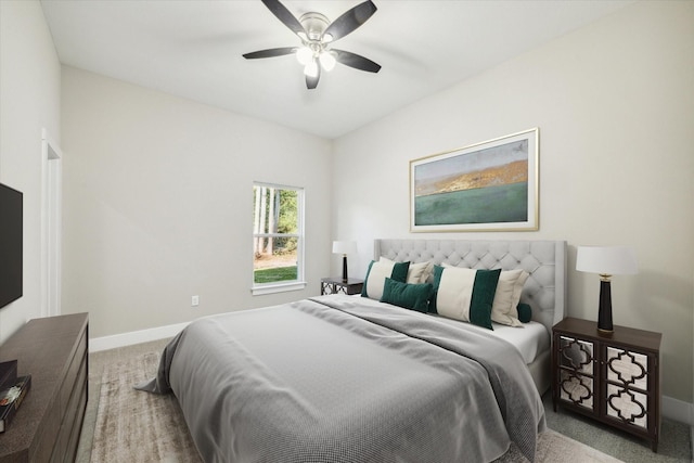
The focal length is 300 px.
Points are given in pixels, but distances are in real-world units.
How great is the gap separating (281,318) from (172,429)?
36.5 inches

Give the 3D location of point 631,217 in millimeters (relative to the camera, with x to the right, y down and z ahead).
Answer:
(2050, -102, 2172)

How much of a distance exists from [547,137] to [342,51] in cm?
187

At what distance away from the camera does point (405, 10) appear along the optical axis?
2213 mm

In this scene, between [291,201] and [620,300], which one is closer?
[620,300]

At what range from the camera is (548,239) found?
2586 millimetres

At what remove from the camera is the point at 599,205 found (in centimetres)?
232

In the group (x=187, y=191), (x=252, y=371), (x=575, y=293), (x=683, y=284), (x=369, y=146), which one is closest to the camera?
(x=252, y=371)

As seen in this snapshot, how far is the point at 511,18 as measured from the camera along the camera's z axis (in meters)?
2.31

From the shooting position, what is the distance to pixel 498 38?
2523mm

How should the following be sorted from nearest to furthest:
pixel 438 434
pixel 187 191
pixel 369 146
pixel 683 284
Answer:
pixel 438 434
pixel 683 284
pixel 187 191
pixel 369 146

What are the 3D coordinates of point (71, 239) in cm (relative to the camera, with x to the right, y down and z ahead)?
(-275, 8, 300)

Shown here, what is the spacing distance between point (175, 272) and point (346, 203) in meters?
2.52

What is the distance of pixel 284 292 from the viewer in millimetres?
4508

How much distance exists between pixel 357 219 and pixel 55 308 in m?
3.48

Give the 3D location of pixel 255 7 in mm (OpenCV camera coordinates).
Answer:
(-665, -1630, 2189)

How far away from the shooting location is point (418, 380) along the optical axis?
1.37 m

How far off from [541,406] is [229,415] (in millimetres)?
1693

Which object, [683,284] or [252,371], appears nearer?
[252,371]

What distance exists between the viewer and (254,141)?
13.8ft

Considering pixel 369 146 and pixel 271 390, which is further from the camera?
pixel 369 146

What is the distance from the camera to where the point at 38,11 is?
2.18m

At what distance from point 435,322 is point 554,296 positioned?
114cm
